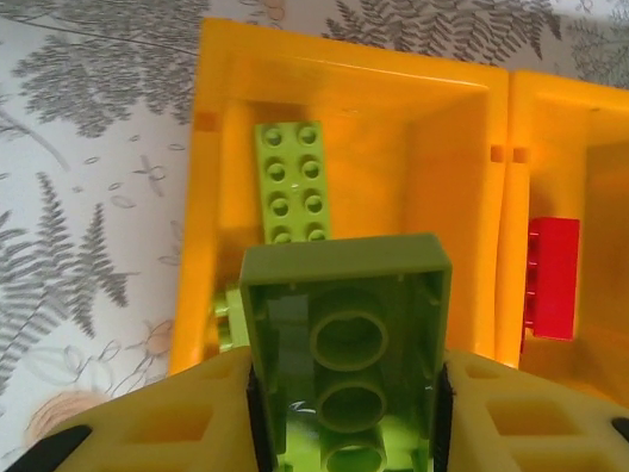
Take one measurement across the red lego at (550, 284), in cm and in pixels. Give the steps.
Physical size ≈ 6.3 cm
Opposite edges: (547, 337), (555, 217)
Size in the image = √((555 − 547)² + (337 − 217)²) = 120 px
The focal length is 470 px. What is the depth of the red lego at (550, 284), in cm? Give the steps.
Depth = focal length × physical size / size in the image = 470 × 6.3 / 120 = 24.7 cm
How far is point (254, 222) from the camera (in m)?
0.23
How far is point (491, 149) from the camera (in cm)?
18.4
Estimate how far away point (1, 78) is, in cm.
20.6
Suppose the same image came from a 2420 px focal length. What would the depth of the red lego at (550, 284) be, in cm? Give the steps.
Depth = focal length × physical size / size in the image = 2420 × 6.3 / 120 = 127.0 cm
